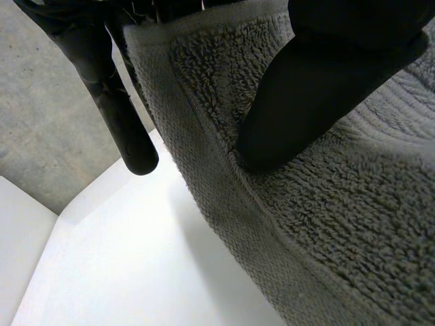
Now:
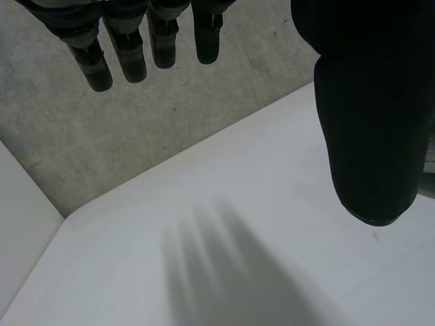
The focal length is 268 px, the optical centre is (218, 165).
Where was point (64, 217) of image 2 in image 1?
[57, 214]
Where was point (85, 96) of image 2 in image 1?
[38, 50]
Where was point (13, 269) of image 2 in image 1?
out of view
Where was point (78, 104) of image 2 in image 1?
[32, 64]
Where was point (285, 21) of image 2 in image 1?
out of view
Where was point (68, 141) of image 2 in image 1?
[34, 118]
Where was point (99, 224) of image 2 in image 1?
[99, 214]
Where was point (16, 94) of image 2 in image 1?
out of view
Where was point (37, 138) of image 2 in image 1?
out of view
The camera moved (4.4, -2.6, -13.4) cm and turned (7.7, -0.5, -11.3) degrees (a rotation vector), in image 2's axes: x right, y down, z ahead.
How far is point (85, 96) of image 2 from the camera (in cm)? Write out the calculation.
Match in image 1: (38, 50)
Lens distortion: small
Without the rotation = (38, 50) rotated by (-7.7, 0.5, 11.3) degrees = (72, 61)
Shift in y = 61 - 96 = -35 px
Pixels from centre = 61 - 165 = -104 px
Depth = (focal length × move down - pixels from centre × move ahead) / shift = (268 × (-2.6) - (-104) × (-13.4)) / (-35) = (-696.8 - 1393.6) / (-35) = -2090.4 / (-35) = 59.7 cm
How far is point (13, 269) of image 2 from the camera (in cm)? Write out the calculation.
Match in image 1: out of view, so can't triangulate
Depth by eye ≈ 41.9 cm
